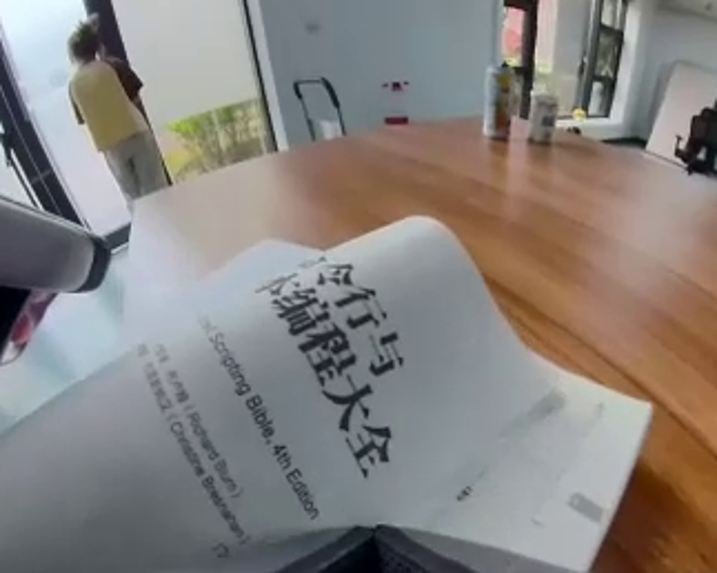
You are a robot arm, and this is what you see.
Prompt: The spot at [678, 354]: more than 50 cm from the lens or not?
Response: No

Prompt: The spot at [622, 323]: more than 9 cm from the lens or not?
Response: Yes

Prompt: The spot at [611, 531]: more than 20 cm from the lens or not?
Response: No

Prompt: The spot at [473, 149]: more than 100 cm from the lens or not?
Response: No

